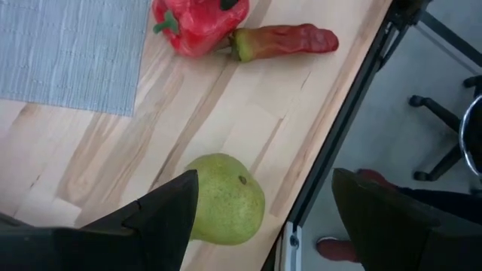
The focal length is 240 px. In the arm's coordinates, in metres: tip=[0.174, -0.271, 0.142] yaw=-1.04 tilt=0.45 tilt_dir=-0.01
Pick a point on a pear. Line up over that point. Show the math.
Pear: at (222, 200)
Where the gripper would land: (227, 164)
Offset right in the image ≈ -0.006 m
Offset up in the image ≈ -0.026 m
Image right, in the arm's axes = (cos(yaw), sin(yaw)) = (cos(-1.04), sin(-1.04)) = (0.506, -0.862)
Image up, in the arm's axes = (-sin(yaw), cos(yaw)) = (0.862, 0.506)
Move = offset right × image right + offset up × image up = -0.006 × (0.506, -0.862) + (-0.026) × (0.862, 0.506) = (-0.025, -0.008) m
Target = tip + move = (0.174, -0.271) + (-0.025, -0.008) = (0.149, -0.279) m
Length of the move = √((-0.025)² + (-0.008)²) = 0.026 m
Lined up already (within 0.02 m)? 0.026 ≥ 0.02, so no
